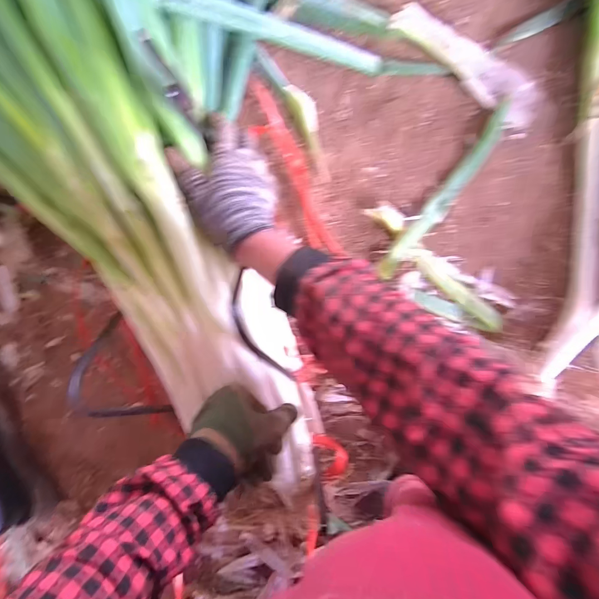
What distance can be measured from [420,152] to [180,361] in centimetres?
40.4

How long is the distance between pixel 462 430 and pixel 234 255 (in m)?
0.241

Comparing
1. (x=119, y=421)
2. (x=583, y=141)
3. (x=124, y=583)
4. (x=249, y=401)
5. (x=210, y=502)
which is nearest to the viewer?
(x=124, y=583)

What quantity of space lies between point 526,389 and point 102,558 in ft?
1.543

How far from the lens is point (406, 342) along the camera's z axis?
0.728ft

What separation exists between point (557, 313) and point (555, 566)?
1.260 ft

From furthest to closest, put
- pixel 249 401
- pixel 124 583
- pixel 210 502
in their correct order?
pixel 249 401
pixel 210 502
pixel 124 583

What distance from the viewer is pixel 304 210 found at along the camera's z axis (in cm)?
44.3

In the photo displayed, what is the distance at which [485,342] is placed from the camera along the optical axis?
44.2 cm

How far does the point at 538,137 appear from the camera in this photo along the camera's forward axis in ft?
1.372

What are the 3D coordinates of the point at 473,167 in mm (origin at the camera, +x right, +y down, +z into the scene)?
(220, -168, 424)

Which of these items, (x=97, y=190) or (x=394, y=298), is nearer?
(x=394, y=298)

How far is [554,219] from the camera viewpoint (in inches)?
16.73

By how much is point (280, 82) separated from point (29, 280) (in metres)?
0.474

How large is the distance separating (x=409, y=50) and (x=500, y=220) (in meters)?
0.248

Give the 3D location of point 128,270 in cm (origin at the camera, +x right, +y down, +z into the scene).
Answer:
(-17.9, -3.0, 32.7)

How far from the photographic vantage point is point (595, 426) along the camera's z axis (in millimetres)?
458

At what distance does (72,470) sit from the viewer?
497 mm

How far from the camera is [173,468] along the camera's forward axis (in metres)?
0.274

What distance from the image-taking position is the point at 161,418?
490 mm

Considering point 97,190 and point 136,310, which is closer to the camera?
point 97,190

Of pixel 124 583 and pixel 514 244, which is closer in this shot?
pixel 124 583

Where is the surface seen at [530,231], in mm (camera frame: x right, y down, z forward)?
(297, -88, 432)
